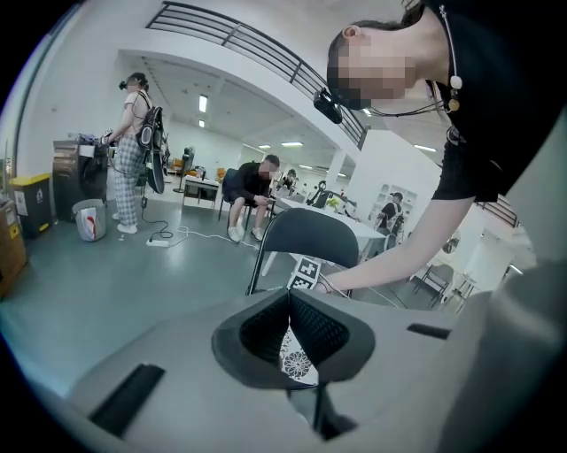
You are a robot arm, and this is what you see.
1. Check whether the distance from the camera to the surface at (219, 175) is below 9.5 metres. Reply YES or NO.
YES
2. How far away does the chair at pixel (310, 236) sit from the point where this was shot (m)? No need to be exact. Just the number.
0.52
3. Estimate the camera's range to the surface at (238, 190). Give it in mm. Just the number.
1471
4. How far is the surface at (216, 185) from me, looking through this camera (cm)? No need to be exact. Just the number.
212
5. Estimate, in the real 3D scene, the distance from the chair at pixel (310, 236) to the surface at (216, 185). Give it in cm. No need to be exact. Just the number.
218
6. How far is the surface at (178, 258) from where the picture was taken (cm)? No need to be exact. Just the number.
95
